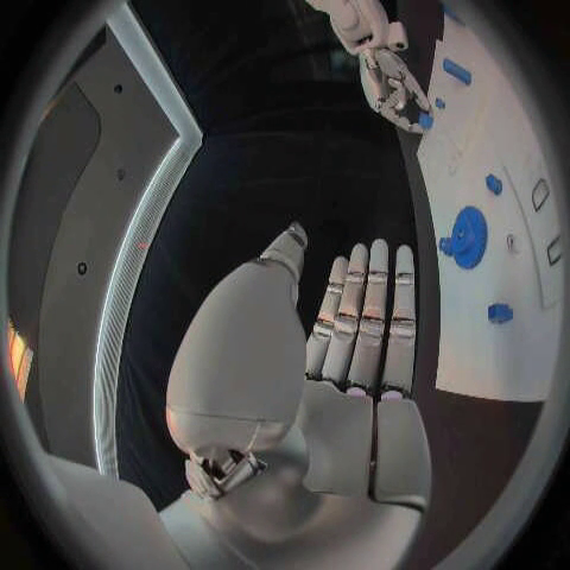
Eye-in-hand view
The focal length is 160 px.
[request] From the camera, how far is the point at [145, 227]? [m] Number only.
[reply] 0.940
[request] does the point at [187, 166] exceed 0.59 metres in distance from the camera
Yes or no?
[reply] Yes.
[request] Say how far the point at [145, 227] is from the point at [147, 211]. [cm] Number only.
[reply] 10.3
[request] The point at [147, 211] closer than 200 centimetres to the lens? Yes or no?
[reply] Yes.
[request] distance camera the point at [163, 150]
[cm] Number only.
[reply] 98.6
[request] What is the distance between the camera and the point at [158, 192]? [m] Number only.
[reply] 1.000
